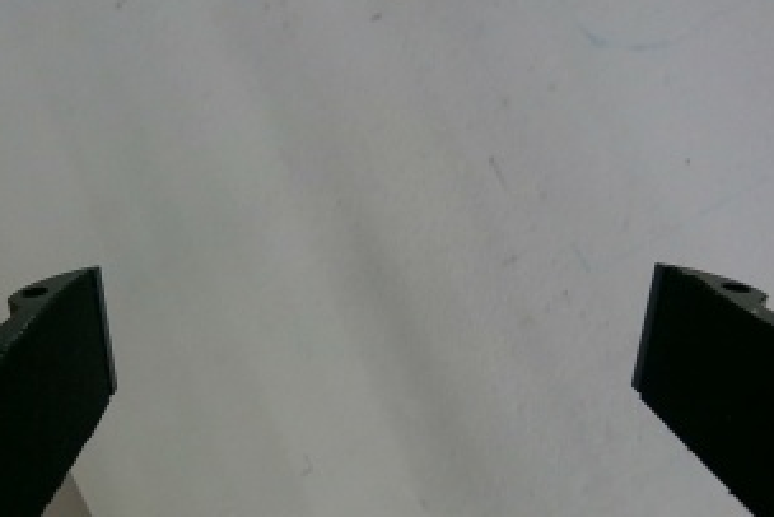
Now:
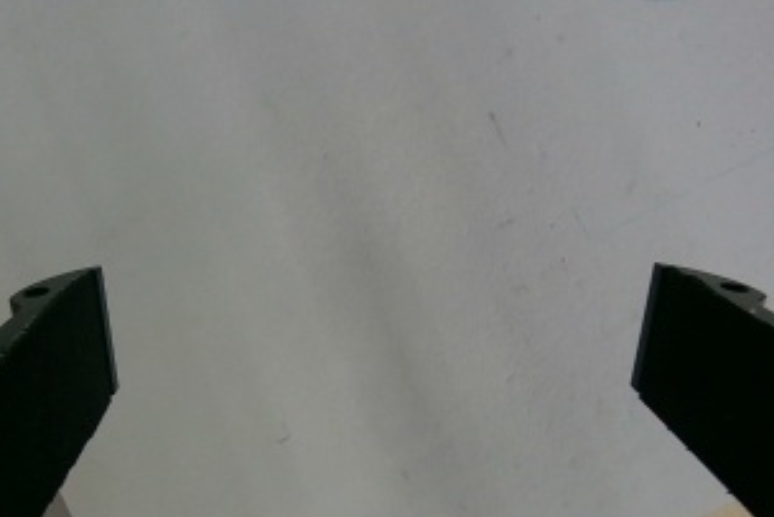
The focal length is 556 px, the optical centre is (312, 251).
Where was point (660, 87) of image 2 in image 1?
[649, 128]
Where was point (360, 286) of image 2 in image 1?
[374, 323]
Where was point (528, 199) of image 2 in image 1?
[529, 237]
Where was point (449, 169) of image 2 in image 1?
[454, 211]
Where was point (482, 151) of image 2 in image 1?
[484, 193]
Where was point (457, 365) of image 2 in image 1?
[469, 396]
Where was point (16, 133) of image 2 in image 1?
[54, 190]
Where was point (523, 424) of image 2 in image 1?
[535, 451]
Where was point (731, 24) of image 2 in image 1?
[712, 68]
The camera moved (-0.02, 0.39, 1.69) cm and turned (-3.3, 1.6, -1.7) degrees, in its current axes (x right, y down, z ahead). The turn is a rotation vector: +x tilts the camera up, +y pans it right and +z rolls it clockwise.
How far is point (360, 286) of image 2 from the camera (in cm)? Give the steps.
Match in image 1: (374, 323)
Lens distortion: small
Corrected for the turn = (374, 323) rotated by (3.3, -1.6, 1.7) degrees = (356, 292)
Shift in y = 292 − 286 = 6 px, too small to triangulate
Depth by eye ≈ 23.2 cm
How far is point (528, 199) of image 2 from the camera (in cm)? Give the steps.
Match in image 1: (529, 237)
Lens distortion: small
Corrected for the turn = (529, 237) rotated by (3.3, -1.6, 1.7) degrees = (513, 211)
Shift in x = 513 − 528 = -15 px
Pixels from centre = 513 − 312 = 201 px
Depth = (focal length × move right − pixels from centre × move ahead) ÷ shift = (556 × (-0.02) − 201 × 1.69) ÷ (-15) = (-11.12 − 339.69) ÷ (-15) = -350.81 ÷ (-15) = 23.4 cm
